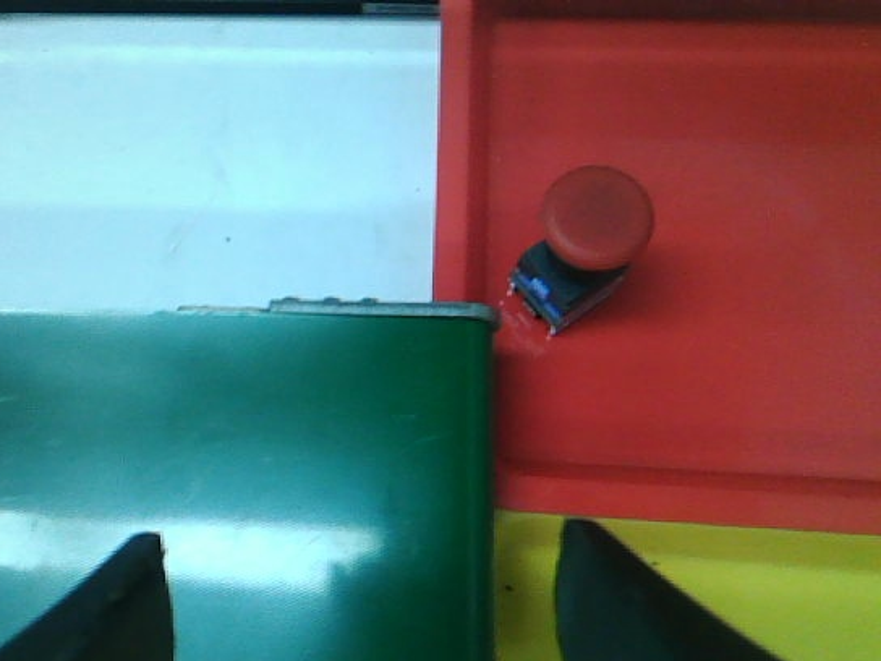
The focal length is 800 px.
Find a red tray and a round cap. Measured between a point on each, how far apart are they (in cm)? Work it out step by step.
Red tray: pixel (713, 396), depth ≈ 32.8 cm
Round cap: pixel (598, 214), depth ≈ 27.5 cm
Difference in the image plane ≈ 9.0 cm
Depth difference = 32.8 - 27.5 = 5.3 cm
Straight-line distance = √(difference in the image plane² + depth difference²) = √(9.0² + 5.3²) = 10.4 cm
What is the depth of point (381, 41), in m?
0.39
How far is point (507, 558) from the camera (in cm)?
31.7
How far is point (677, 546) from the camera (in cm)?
31.2
